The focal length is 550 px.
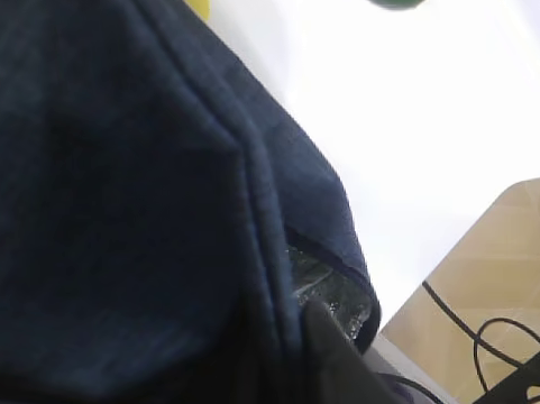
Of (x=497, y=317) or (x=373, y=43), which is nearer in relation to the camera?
(x=373, y=43)

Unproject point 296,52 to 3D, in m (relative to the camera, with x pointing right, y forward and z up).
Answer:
(0.015, 0.317, 0.086)

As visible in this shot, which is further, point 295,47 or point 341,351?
point 295,47

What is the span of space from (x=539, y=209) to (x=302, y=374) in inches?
67.24

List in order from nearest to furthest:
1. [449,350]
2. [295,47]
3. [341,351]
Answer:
1. [341,351]
2. [295,47]
3. [449,350]

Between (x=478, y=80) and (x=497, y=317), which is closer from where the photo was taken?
(x=478, y=80)

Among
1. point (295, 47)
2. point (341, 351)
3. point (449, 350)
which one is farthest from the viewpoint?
point (449, 350)

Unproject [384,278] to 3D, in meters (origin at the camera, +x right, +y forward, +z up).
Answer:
(0.077, 0.372, -0.052)

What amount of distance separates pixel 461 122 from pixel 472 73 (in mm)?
34

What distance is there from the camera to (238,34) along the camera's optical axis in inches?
11.77

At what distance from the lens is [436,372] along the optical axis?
149.8cm

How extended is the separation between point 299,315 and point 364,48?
26.9 centimetres

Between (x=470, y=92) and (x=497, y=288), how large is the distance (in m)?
1.333

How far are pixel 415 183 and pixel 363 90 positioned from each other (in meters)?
0.077

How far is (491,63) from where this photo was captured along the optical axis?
390mm

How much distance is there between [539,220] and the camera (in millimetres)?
1623

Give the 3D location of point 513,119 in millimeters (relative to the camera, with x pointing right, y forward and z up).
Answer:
(180, 409, 61)

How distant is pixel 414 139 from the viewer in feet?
1.205

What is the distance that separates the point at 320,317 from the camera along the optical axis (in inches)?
4.23

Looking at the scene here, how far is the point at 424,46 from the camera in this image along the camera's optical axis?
0.360 metres

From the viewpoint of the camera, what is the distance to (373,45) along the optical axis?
0.341 m

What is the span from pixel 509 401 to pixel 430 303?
0.919 meters

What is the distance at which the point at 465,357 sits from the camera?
5.083 feet
